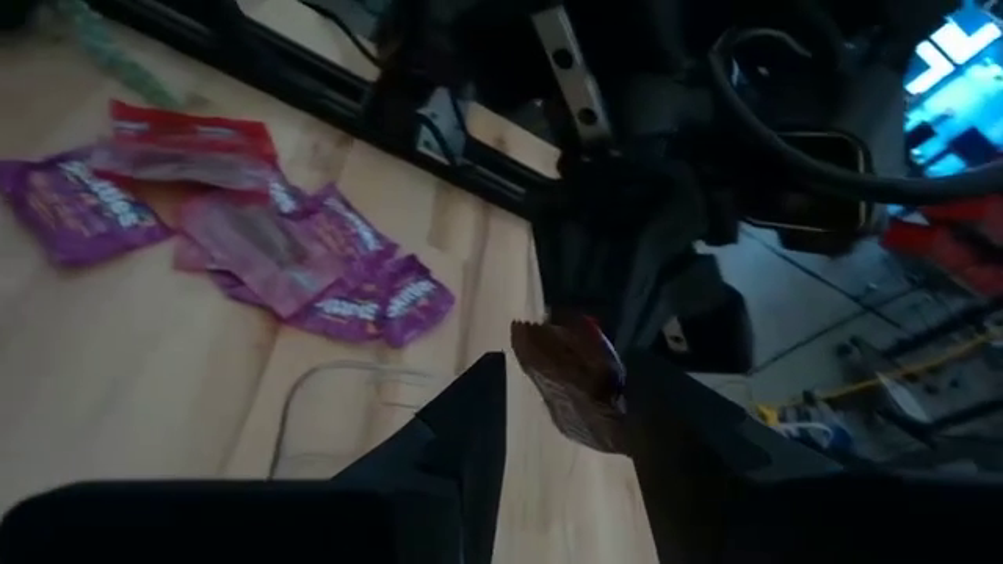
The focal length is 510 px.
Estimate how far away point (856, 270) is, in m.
3.893
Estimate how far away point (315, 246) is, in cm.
40.4
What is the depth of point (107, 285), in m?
0.313
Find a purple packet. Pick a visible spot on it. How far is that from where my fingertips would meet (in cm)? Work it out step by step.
Where the fingertips would meet: at (555, 372), depth ≈ 10.9 cm
Purple packet: at (88, 221), depth ≈ 31.8 cm
Forward = object depth − fingertip depth = 31.8 − 10.9 = 20.9 cm
Right of the fingertips ≈ -27.3 cm
Down from the fingertips ≈ -5.9 cm
Distance = √(forward² + right² + down²) = √(20.9² + (-27.3)² + (-5.9)²) = 34.9 cm
